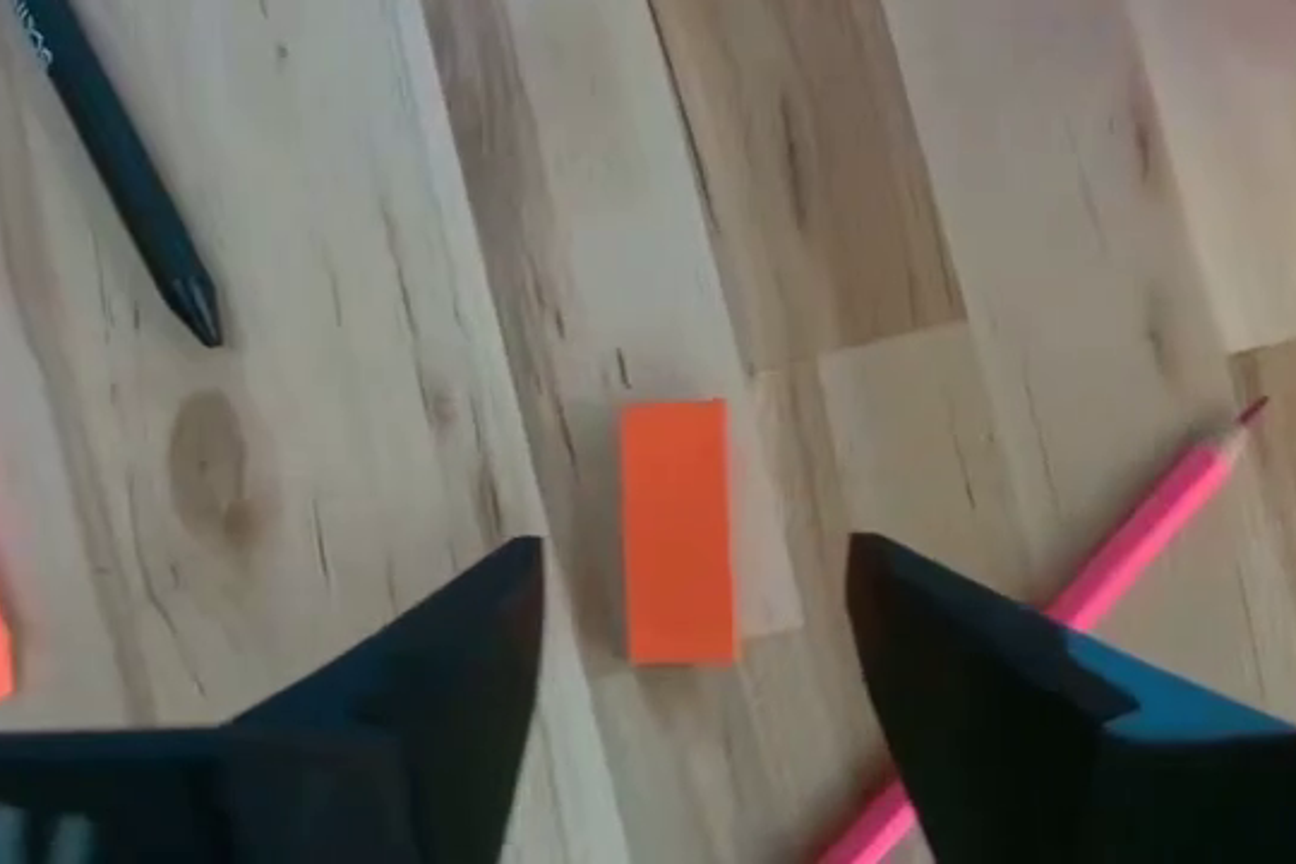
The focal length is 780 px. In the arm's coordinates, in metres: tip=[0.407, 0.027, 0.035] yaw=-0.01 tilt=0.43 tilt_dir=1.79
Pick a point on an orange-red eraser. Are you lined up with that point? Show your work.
Orange-red eraser: at (682, 565)
Spot straight below the gripper: (707, 542)
Gap right in the picture ≈ -0.005 m
Gap up in the picture ≈ -0.005 m
Picture right, in the arm's axes = (cos(yaw), sin(yaw)) = (cos(-0.01), sin(-0.01)) = (1.000, -0.010)
Picture up, in the arm's axes = (-sin(yaw), cos(yaw)) = (0.010, 1.000)
Move = gap right × picture right + gap up × picture up = -0.005 × (1.000, -0.010) + (-0.005) × (0.010, 1.000) = (-0.005, -0.005) m
New position = tip + move = (0.407, 0.027) + (-0.005, -0.005) = (0.402, 0.022) m
Length of the move = √((-0.005)² + (-0.005)²) = 0.007 m
Lined up (within 0.02 m)? 0.007 < 0.02, so yes
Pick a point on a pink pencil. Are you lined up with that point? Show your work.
Pink pencil: at (1148, 534)
Spot straight below the gripper: (707, 542)
Gap right in the picture ≈ 0.081 m
Gap up in the picture ≈ 0.002 m
Picture right, in the arm's axes = (cos(yaw), sin(yaw)) = (cos(-0.01), sin(-0.01)) = (1.000, -0.010)
Picture up, in the arm's axes = (-sin(yaw), cos(yaw)) = (0.010, 1.000)
Move = gap right × picture right + gap up × picture up = 0.081 × (1.000, -0.010) + 0.002 × (0.010, 1.000) = (0.081, 0.001) m
New position = tip + move = (0.407, 0.027) + (0.081, 0.001) = (0.488, 0.028) m
Length of the move = √(0.081² + 0.001²) = 0.081 m
Lined up (within 0.02 m)? 0.081 ≥ 0.02, so no
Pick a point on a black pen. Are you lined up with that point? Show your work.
Black pen: at (118, 164)
Spot straight below the gripper: (707, 542)
Gap right in the picture ≈ -0.116 m
Gap up in the picture ≈ 0.074 m
Picture right, in the arm's axes = (cos(yaw), sin(yaw)) = (cos(-0.01), sin(-0.01)) = (1.000, -0.010)
Picture up, in the arm's axes = (-sin(yaw), cos(yaw)) = (0.010, 1.000)
Move = gap right × picture right + gap up × picture up = -0.116 × (1.000, -0.010) + 0.074 × (0.010, 1.000) = (-0.115, 0.075) m
New position = tip + move = (0.407, 0.027) + (-0.115, 0.075) = (0.292, 0.102) m
Length of the move = √((-0.115)² + 0.075²) = 0.137 m
Lined up (within 0.02 m)? 0.137 ≥ 0.02, so no
